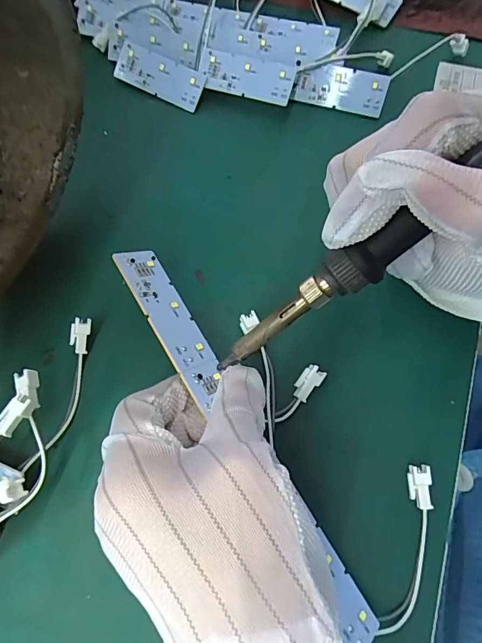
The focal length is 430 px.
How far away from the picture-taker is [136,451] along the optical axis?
154 mm

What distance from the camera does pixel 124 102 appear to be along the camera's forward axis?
11.84 inches

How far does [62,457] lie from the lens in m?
0.217

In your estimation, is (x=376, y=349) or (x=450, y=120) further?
(x=376, y=349)

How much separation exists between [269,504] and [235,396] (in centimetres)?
5.9

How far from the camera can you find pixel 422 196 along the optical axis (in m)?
0.134

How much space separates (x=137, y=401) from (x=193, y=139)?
0.627 ft

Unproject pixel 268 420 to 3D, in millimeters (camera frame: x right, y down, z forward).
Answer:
(14, 49, 213)

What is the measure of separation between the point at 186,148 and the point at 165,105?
39 millimetres

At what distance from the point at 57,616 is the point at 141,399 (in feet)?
0.356

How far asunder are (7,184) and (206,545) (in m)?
0.212

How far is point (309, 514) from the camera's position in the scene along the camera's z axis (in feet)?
0.624

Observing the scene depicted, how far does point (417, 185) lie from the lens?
13.3 cm

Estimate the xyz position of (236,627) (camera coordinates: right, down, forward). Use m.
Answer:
(-0.001, 0.082, 0.115)

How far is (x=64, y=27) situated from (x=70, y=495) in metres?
0.213

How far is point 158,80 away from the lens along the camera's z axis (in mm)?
294

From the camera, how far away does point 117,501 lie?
5.56 inches

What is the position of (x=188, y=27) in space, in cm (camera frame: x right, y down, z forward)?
(-3.7, -20.8, 30.3)

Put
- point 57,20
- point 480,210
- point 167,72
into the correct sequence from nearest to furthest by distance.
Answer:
point 480,210 < point 57,20 < point 167,72

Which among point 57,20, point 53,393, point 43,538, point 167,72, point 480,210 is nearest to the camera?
point 480,210

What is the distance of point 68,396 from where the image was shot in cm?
22.5

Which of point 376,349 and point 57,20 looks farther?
point 376,349

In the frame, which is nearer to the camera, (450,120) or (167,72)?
(450,120)
